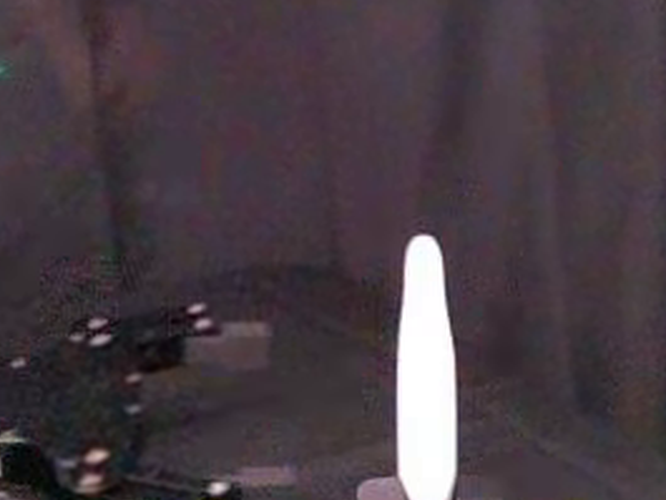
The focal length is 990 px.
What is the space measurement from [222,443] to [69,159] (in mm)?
331

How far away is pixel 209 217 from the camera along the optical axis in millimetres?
887

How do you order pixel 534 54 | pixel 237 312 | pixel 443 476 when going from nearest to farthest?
1. pixel 443 476
2. pixel 237 312
3. pixel 534 54

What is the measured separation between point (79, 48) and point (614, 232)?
1.602 ft

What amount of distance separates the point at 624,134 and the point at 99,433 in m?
0.623

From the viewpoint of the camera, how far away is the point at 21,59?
0.775 m

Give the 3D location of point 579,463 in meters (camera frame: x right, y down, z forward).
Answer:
(0.134, 0.115, 0.549)

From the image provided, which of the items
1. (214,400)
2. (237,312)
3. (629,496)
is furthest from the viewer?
(237,312)

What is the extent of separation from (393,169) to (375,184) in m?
0.021

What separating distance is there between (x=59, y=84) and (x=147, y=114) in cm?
7.8

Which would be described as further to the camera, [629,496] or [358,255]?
[358,255]

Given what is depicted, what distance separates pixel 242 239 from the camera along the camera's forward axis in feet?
2.964

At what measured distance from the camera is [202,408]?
0.638m

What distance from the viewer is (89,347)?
39.9 cm

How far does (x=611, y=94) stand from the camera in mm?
853

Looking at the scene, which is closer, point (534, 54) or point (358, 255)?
point (534, 54)

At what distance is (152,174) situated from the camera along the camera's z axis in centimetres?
85.4

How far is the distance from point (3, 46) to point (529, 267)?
1.636ft

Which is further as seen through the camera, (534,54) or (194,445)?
(534,54)

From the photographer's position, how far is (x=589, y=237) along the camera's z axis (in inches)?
35.29

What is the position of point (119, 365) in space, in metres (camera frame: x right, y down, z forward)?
(-0.082, 0.044, 0.393)

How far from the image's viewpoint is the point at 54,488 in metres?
0.353

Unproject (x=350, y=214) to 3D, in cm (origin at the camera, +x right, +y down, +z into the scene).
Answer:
(1.7, -3.4, 90.9)
